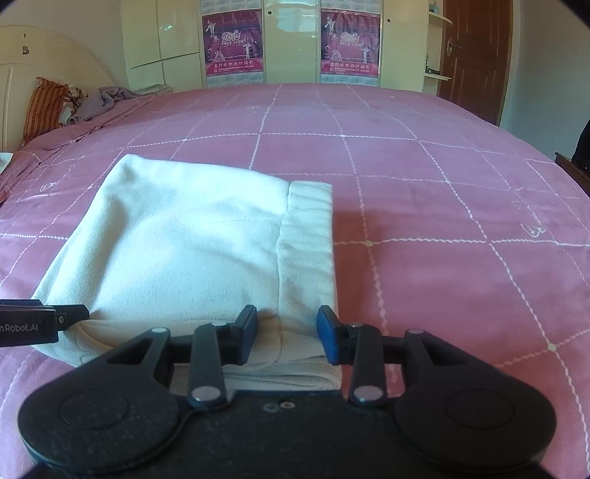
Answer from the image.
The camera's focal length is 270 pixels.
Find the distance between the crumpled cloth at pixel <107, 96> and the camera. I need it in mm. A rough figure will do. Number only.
941
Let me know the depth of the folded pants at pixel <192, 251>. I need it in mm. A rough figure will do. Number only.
195
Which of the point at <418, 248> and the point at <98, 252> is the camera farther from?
point at <418, 248>
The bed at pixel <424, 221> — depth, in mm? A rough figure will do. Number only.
290
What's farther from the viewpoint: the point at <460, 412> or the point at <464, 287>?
point at <464, 287>
